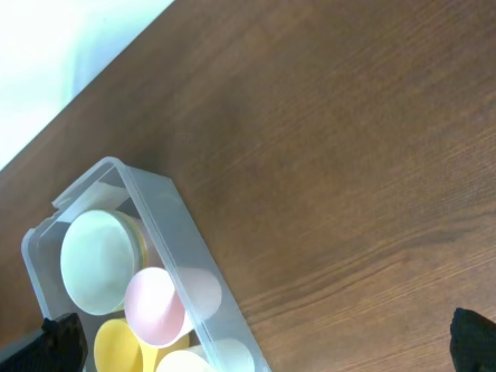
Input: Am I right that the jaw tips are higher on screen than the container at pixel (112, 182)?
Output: No
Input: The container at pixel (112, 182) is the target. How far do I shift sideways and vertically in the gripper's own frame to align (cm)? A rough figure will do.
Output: 17 centimetres left, 8 centimetres down
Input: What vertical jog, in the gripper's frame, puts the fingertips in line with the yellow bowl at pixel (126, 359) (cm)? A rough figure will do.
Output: 24 centimetres down
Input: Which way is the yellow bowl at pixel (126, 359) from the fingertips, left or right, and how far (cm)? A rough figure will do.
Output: 14 centimetres left
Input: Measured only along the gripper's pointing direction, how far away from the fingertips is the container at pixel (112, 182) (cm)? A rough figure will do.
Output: 31 centimetres
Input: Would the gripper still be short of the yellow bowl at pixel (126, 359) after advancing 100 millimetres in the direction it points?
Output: Yes
